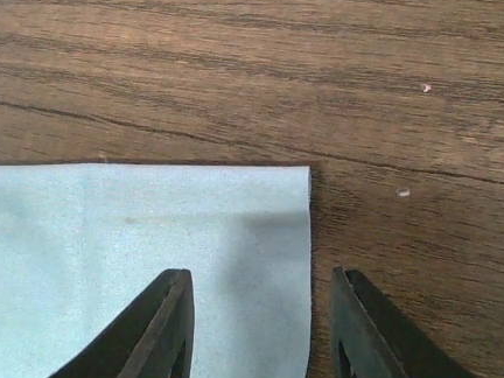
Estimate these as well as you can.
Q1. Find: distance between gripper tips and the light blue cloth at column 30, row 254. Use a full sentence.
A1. The light blue cloth is located 7.4 centimeters from the end effector's fingertips.

